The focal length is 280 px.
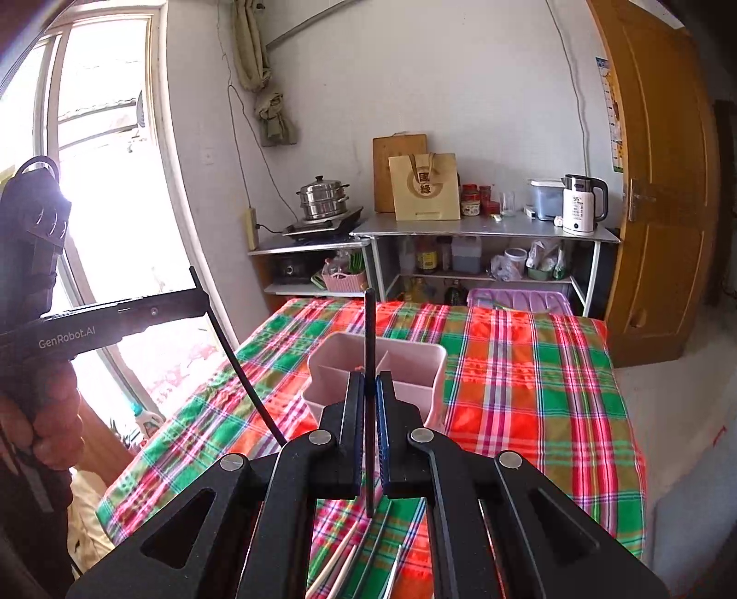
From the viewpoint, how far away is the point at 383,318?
2.021ft

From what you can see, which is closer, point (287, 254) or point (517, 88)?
point (517, 88)

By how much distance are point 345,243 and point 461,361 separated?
0.894m

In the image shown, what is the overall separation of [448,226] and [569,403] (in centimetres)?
97.7

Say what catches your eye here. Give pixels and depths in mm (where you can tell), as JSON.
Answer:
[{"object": "pink divided utensil basket", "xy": [414, 369], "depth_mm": 325}, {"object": "window", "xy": [101, 184]}]

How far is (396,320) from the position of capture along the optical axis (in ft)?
1.984

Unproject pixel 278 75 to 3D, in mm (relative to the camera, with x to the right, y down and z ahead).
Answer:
(-561, -1497, 1289)

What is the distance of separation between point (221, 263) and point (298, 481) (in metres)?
1.509

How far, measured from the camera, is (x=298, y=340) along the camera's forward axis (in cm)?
59.8

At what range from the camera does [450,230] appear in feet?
3.616

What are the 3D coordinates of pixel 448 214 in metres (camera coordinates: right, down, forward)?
(0.381, -0.440, 1.232)

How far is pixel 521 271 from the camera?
1318 millimetres

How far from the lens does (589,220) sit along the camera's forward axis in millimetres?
818

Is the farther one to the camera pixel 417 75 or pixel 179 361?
pixel 179 361

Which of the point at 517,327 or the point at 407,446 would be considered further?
the point at 517,327

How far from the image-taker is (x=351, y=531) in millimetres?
245

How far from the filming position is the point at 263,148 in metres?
1.443
